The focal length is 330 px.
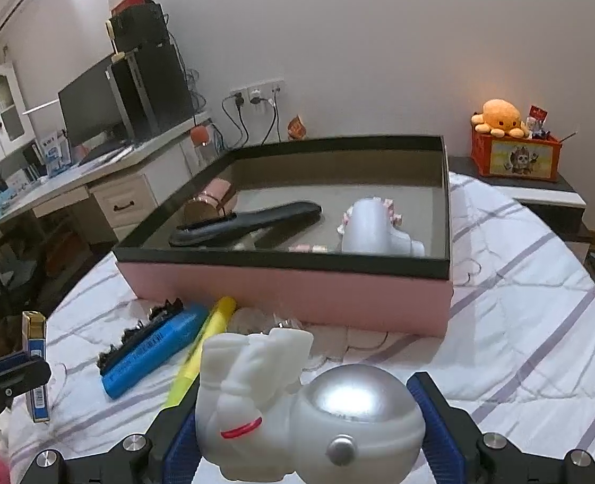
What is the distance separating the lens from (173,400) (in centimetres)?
16.9

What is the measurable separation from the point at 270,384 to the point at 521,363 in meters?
0.154

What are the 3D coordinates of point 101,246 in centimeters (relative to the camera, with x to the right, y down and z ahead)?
(-147.9, -1.7, 215.8)

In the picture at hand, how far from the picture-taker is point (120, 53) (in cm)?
96.8

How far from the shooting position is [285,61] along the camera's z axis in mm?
1173

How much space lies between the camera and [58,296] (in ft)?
5.312

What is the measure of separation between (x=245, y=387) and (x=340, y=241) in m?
0.218

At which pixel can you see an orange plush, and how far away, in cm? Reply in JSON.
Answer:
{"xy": [501, 116], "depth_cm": 88.7}

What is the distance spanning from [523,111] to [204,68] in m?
1.319

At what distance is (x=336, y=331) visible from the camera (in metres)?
0.206

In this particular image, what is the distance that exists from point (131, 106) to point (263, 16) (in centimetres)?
60.8

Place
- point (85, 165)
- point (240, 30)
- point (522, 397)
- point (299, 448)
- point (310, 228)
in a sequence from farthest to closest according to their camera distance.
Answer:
1. point (85, 165)
2. point (240, 30)
3. point (310, 228)
4. point (522, 397)
5. point (299, 448)

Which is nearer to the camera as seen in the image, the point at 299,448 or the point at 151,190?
the point at 299,448

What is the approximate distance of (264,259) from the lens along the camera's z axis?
0.202 meters

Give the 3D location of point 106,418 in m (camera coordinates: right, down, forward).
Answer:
(-0.137, 0.117, 0.177)

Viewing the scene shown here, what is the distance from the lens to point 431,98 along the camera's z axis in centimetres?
110.7

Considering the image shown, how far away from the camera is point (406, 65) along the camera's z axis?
1.064 m

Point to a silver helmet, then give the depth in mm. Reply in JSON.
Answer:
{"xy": [355, 424], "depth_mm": 70}

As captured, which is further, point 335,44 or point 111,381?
point 335,44
